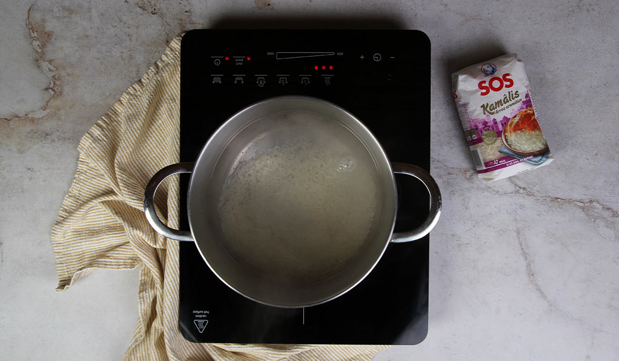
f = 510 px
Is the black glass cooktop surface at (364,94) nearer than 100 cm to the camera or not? Yes
